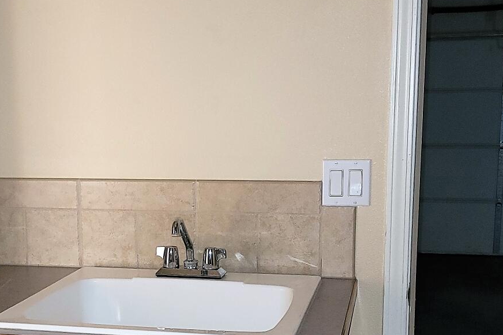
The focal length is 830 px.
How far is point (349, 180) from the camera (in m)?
2.036
